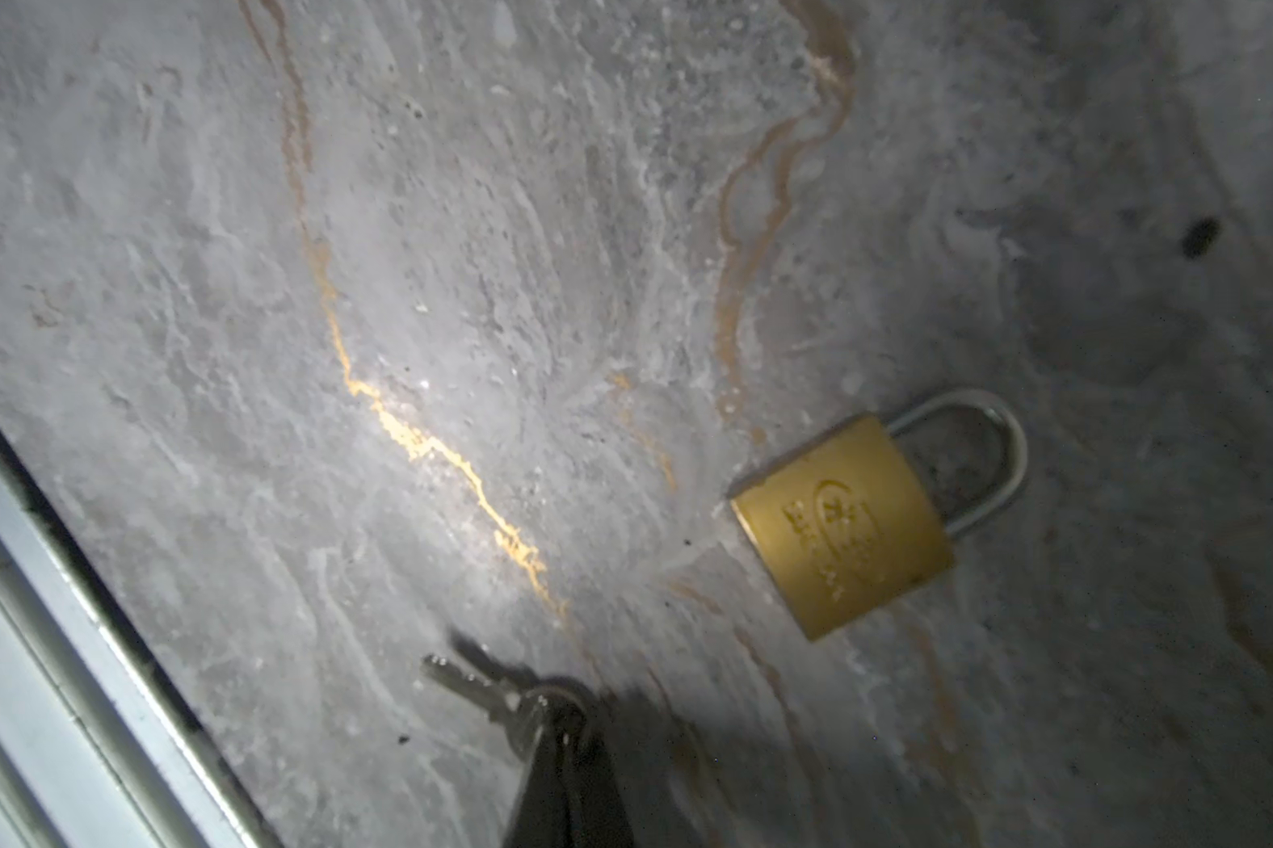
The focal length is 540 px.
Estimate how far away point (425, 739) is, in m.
0.10
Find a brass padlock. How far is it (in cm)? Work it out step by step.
Location: (838, 517)
Endpoints: (768, 570), (1020, 425)
Size in the image = sqrt((1020 - 768)**2 + (570 - 425)**2) = 291 px
Physical size ~ 4.6 cm
Distance from the camera = focal length * physical size / size in the image = 540 * 4.6 / 291 = 8.5 cm
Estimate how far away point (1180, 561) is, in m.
0.08
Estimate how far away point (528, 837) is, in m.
0.07
